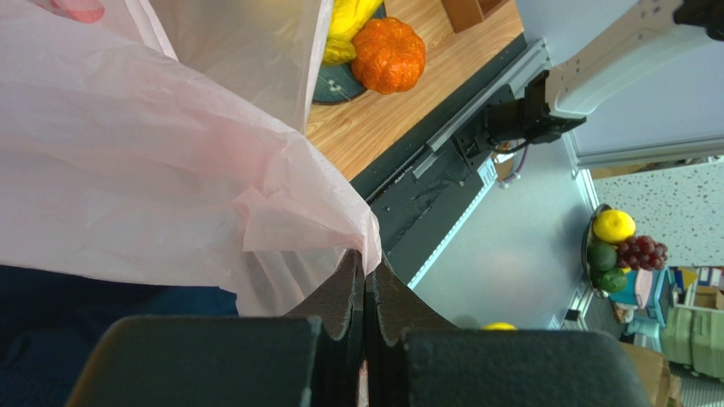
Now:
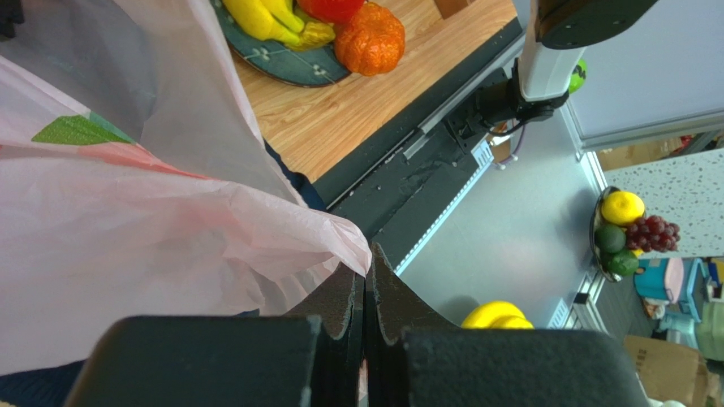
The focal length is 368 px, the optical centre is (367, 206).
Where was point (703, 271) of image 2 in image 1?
[670, 278]
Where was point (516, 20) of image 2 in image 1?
[522, 35]
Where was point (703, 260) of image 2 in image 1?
[671, 268]
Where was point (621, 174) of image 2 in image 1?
[601, 184]
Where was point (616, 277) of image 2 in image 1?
[604, 293]
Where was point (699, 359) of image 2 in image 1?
[663, 362]
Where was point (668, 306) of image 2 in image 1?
[636, 310]
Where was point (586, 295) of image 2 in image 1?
[577, 312]
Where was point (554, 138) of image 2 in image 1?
[552, 155]
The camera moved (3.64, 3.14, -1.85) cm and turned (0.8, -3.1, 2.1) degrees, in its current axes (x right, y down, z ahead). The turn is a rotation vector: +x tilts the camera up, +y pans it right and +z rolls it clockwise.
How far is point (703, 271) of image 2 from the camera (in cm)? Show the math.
Same point in image 1: (670, 278)
Lens distortion: small
Corrected for the turn = (670, 278) rotated by (-0.8, 3.1, -2.1) degrees = (709, 275)
Disparity in x = 709 - 703 = 6 px, too small to triangulate
Depth ≈ 327.7 cm
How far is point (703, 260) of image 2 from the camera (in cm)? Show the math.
Same point in image 1: (671, 268)
Lens distortion: small
Corrected for the turn = (671, 268) rotated by (-0.8, 3.1, -2.1) degrees = (709, 264)
Disparity in x = 709 - 703 = 6 px, too small to triangulate
Depth ≈ 327.8 cm
